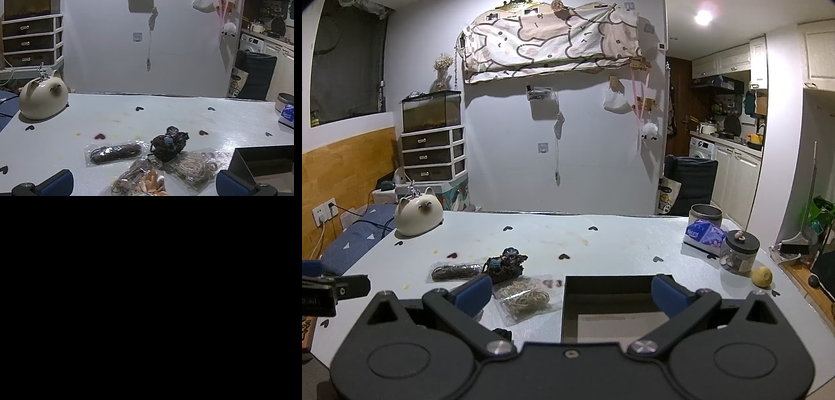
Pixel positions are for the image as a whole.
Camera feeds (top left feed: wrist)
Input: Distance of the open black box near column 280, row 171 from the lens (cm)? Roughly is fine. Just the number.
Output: 47
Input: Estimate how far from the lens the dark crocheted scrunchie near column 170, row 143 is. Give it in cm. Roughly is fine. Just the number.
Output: 47
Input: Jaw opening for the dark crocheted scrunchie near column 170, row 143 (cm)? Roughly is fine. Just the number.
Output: 6
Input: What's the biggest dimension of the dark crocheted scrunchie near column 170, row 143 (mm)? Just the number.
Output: 89
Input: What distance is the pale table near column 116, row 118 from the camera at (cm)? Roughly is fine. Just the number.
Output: 66
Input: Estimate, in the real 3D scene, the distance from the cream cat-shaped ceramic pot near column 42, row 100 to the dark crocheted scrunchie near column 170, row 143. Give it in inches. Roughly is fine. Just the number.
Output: 16
